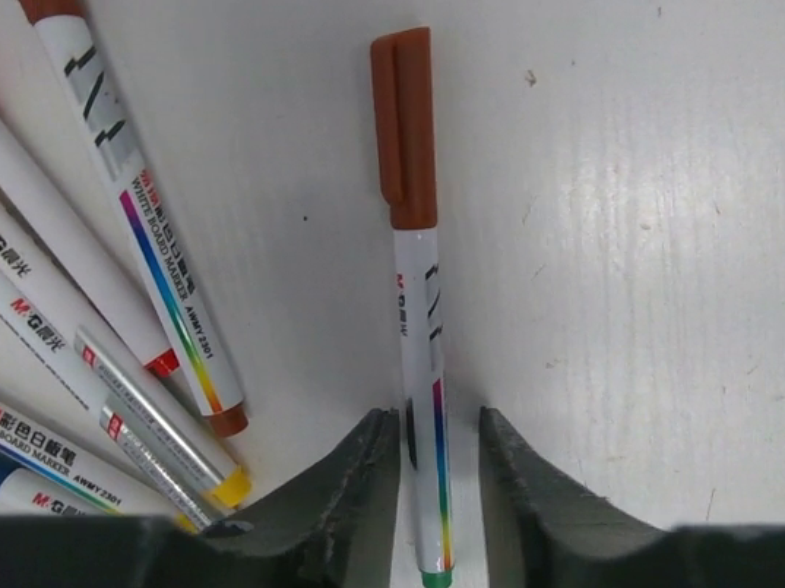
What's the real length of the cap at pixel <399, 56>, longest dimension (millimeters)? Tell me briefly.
The length of the cap at pixel <399, 56> is about 40 mm.

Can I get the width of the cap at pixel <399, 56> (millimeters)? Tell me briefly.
A grasp on the cap at pixel <399, 56> requires a jaw opening of about 12 mm.

